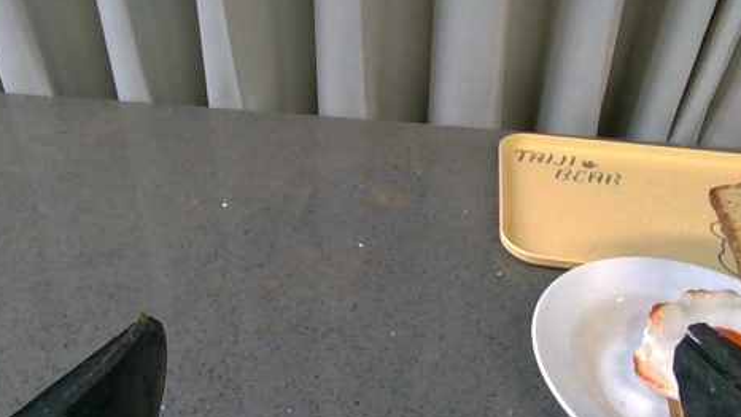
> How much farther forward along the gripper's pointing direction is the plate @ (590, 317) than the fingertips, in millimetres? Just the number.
261
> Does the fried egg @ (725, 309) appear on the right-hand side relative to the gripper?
Yes.
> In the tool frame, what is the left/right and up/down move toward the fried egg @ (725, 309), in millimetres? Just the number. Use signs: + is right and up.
[218, -181]
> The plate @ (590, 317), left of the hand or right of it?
right
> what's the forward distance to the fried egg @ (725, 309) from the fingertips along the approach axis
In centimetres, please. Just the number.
23
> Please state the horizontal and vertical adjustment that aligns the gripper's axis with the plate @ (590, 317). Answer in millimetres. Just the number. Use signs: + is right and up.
[151, -214]
